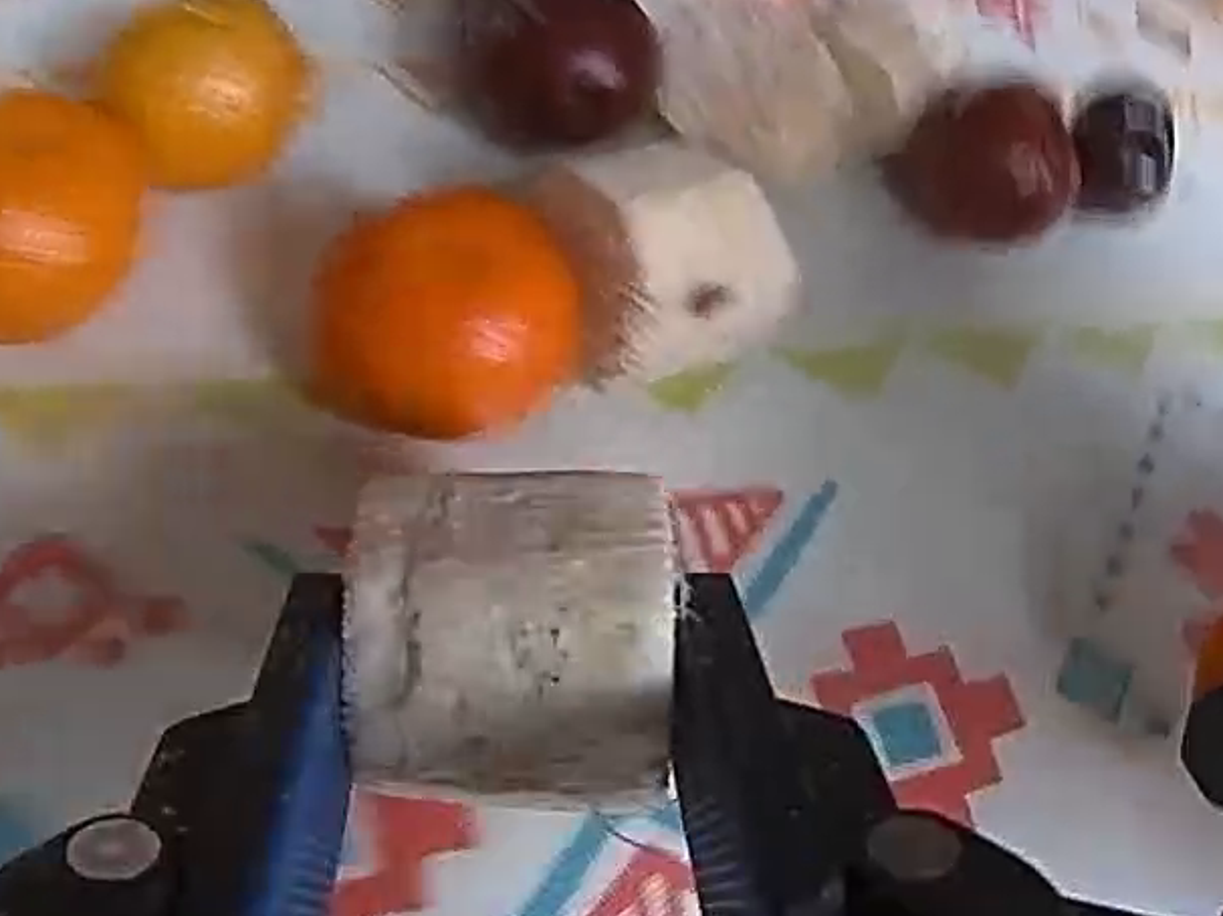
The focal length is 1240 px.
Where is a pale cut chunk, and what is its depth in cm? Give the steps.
Position in the image: (511, 614)
Endpoints: (343, 635), (674, 639)
Size in pixels = sqrt((674 - 343)**2 + (639 - 635)**2) = 331 px
Real size ~ 3.1 cm
Depth = focal length * real size / size in pixels = 1240 * 3.1 / 331 = 11.6 cm
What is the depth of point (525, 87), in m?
0.198
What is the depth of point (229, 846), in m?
0.081
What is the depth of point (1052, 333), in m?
0.212
